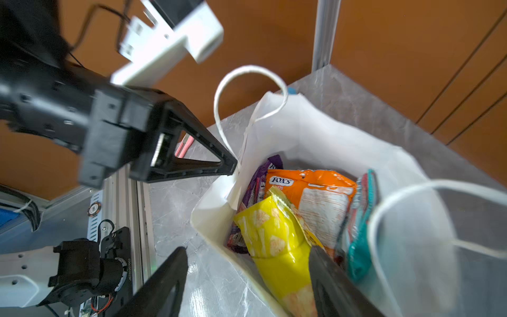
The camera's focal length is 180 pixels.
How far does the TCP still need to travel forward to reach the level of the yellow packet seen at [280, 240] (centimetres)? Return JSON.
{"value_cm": 7.0}
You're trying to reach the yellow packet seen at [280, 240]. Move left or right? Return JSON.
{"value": "right"}
